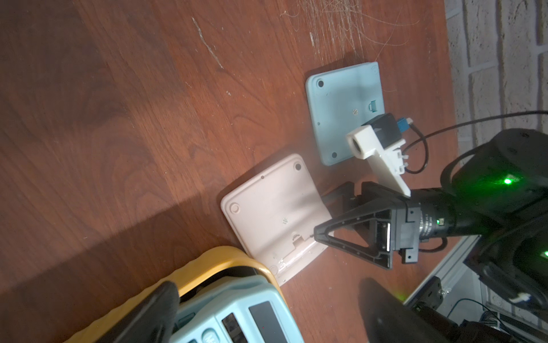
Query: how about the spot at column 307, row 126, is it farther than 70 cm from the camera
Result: no
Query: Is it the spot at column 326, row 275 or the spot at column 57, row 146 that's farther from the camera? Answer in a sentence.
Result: The spot at column 326, row 275 is further.
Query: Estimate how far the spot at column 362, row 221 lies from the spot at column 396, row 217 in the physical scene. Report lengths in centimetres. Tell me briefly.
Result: Looks like 3.5 cm.
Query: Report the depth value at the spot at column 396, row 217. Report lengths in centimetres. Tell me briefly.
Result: About 20.5 cm.
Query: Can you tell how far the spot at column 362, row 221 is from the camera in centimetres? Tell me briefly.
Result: Looks like 22.6 cm.
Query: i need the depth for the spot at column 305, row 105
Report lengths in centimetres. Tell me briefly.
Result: About 27.2 cm from the camera.
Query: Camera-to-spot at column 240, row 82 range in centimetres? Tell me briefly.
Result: Depth: 23.2 cm.
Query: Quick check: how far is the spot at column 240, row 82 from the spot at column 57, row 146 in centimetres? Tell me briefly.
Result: Just about 18.4 cm.
